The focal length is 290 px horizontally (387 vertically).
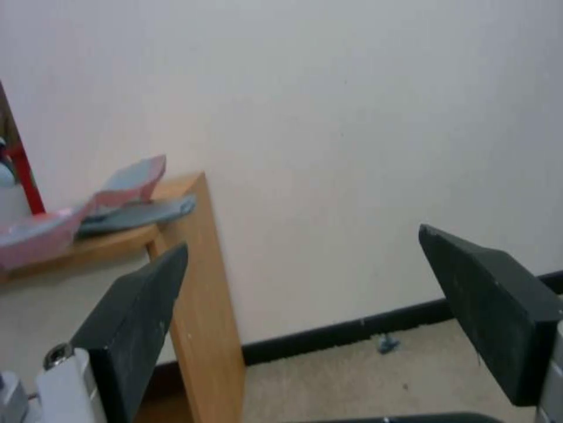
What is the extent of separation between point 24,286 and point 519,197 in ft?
3.567

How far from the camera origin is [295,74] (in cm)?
66.1

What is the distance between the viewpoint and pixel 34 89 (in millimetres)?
644

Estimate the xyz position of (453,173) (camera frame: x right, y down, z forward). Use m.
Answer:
(0.444, -0.077, 0.737)

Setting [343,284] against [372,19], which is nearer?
[372,19]

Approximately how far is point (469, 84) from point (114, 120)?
0.860 metres

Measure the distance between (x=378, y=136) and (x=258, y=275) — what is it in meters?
0.417

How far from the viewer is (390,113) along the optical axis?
693 mm

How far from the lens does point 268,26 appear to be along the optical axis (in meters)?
0.634

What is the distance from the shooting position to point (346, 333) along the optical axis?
0.840 meters

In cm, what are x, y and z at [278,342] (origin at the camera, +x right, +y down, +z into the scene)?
(-1.3, 28.7, 83.5)

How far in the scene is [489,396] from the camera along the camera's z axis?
2.022 feet

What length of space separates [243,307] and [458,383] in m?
0.554

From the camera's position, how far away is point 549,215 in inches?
30.67

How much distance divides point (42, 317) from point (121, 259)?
149 millimetres

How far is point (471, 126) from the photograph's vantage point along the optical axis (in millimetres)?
709

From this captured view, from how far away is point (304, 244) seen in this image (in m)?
0.768

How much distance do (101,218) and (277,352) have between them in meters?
0.581

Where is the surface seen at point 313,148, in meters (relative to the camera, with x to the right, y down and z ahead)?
(0.075, -0.119, 0.705)

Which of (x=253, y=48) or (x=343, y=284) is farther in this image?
(x=343, y=284)

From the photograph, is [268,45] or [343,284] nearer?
[268,45]
